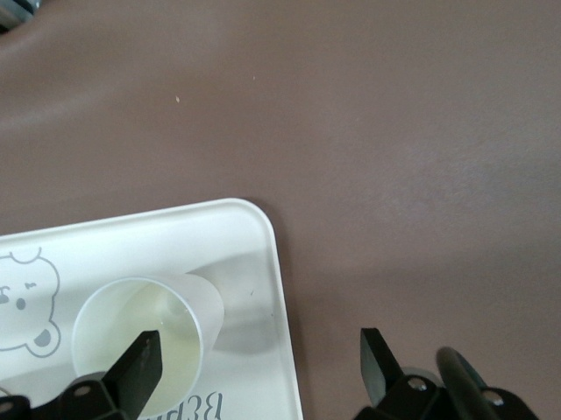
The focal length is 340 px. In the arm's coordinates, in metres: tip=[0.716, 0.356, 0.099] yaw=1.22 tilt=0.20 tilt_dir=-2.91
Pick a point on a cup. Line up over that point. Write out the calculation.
Cup: at (184, 324)
Where the gripper would land: (281, 296)
Error right in the image ≈ -0.078 m
Error up in the image ≈ -0.023 m
Image right, in the arm's axes = (cos(yaw), sin(yaw)) = (cos(1.22), sin(1.22)) = (0.344, 0.939)
Image up, in the arm's axes = (-sin(yaw), cos(yaw)) = (-0.939, 0.344)
Move = error right × image right + error up × image up = -0.078 × (0.344, 0.939) + (-0.023) × (-0.939, 0.344) = (-0.005, -0.081) m
Target = tip + move = (0.716, 0.356) + (-0.005, -0.081) = (0.711, 0.275) m
Length of the move = √((-0.005)² + (-0.081)²) = 0.081 m
Already lined up (within 0.02 m)? 0.081 ≥ 0.02, so no
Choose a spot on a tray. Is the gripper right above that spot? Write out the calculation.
Tray: at (221, 240)
Where the gripper would land: (281, 296)
Error right in the image ≈ -0.047 m
Error up in the image ≈ 0.044 m
Image right, in the arm's axes = (cos(yaw), sin(yaw)) = (cos(1.22), sin(1.22)) = (0.344, 0.939)
Image up, in the arm's axes = (-sin(yaw), cos(yaw)) = (-0.939, 0.344)
Move = error right × image right + error up × image up = -0.047 × (0.344, 0.939) + 0.044 × (-0.939, 0.344) = (-0.057, -0.029) m
Target = tip + move = (0.716, 0.356) + (-0.057, -0.029) = (0.659, 0.327) m
Length of the move = √((-0.057)² + (-0.029)²) = 0.064 m
Lined up (within 0.02 m)? 0.064 ≥ 0.02, so no
